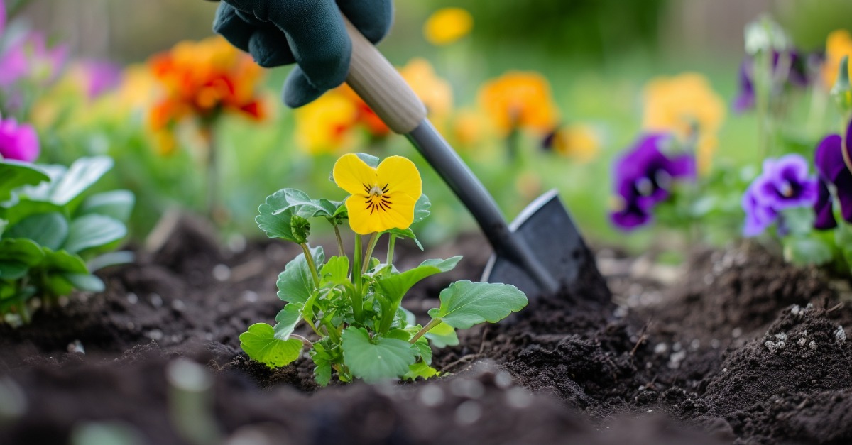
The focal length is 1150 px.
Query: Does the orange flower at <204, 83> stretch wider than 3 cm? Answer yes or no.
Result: yes
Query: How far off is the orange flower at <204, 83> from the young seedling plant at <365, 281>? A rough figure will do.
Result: 36 cm
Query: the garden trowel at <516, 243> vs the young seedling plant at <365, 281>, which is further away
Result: the garden trowel
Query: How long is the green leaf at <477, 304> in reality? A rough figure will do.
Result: 4 cm
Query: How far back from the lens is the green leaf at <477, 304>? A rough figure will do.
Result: 50 cm
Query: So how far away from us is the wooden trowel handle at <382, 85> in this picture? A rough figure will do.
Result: 56 cm
